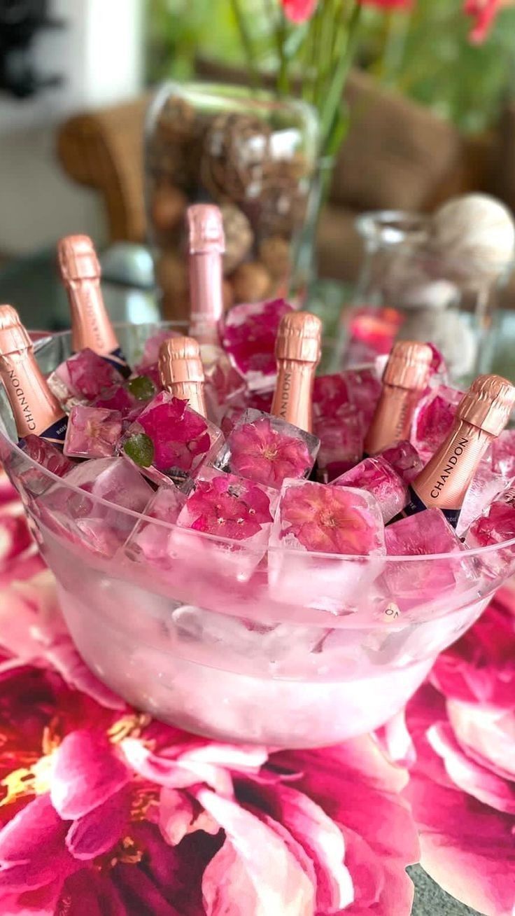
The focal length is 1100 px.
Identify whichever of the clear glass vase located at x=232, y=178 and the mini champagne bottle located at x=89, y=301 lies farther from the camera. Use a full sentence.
Of the clear glass vase located at x=232, y=178 and the mini champagne bottle located at x=89, y=301, the one sitting further away is the clear glass vase.
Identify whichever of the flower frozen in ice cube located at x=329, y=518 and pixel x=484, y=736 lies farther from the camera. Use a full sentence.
Of the flower frozen in ice cube located at x=329, y=518 and pixel x=484, y=736, the one sitting further away is pixel x=484, y=736.
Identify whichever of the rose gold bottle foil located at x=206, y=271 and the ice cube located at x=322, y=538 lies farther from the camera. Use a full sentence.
Of the rose gold bottle foil located at x=206, y=271 and the ice cube located at x=322, y=538, the one sitting further away is the rose gold bottle foil.
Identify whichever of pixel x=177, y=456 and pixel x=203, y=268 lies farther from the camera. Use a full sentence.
Of pixel x=177, y=456 and pixel x=203, y=268, the one sitting further away is pixel x=203, y=268.
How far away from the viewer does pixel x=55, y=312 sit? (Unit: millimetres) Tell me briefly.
In camera coordinates, pixel x=55, y=312 has a depth of 1483 mm.
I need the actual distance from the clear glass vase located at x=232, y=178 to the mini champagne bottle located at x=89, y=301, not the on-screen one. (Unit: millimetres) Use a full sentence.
From the clear glass vase located at x=232, y=178 to the mini champagne bottle located at x=89, y=301 it is 454 mm.
